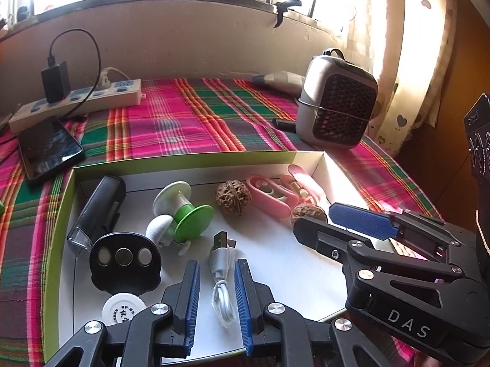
Is the walnut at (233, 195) small enough across to fit between gripper fingers set to 0.72 in?
Options: Yes | No
No

Determine if the phone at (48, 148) sits right or left of the walnut in the picture.
Options: left | right
left

